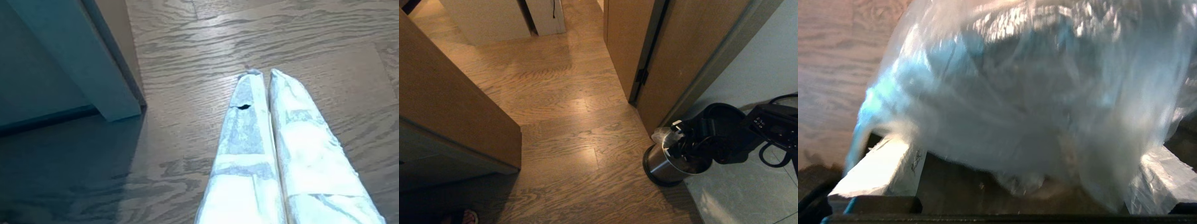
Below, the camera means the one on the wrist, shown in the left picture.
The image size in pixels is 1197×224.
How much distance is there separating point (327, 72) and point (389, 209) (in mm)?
262

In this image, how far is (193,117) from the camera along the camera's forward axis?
771 mm

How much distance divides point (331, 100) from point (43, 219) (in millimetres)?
532

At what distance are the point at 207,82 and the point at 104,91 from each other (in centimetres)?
21.3

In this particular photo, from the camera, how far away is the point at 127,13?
853 mm

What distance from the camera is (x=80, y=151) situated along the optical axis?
0.760 meters

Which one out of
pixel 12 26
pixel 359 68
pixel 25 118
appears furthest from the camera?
pixel 359 68

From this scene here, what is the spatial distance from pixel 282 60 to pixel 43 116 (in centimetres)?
43.1

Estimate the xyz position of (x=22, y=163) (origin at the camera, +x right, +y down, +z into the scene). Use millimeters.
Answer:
(-302, 88, 759)

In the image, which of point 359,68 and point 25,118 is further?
point 359,68

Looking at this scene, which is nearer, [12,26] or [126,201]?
[12,26]

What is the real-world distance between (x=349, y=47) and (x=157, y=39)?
366 millimetres

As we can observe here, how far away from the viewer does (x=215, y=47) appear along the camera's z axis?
0.820m

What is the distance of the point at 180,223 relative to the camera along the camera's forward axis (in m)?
0.704

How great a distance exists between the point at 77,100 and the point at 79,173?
132 mm

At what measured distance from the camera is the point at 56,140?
30.36 inches

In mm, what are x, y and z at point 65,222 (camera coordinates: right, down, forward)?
(-218, 180, 719)

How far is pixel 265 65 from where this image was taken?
30.68 inches

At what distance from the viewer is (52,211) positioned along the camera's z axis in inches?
28.61

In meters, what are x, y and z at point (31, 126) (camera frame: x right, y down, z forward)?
(-0.287, 0.024, 0.759)

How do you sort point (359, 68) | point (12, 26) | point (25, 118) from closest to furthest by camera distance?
1. point (12, 26)
2. point (25, 118)
3. point (359, 68)

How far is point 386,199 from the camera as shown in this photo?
68.9cm

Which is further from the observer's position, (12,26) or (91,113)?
(91,113)
